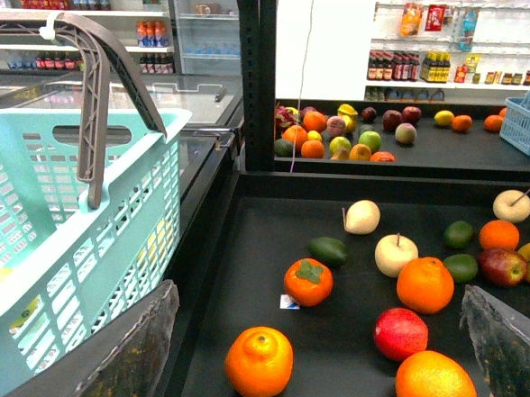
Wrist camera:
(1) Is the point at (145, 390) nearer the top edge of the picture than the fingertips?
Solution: No.
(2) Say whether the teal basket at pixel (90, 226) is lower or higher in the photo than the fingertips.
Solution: Higher.
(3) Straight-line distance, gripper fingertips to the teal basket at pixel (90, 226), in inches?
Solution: 7.7 in.
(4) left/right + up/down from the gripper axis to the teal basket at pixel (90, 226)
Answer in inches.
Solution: 5.5 in to the left / 2.1 in down.
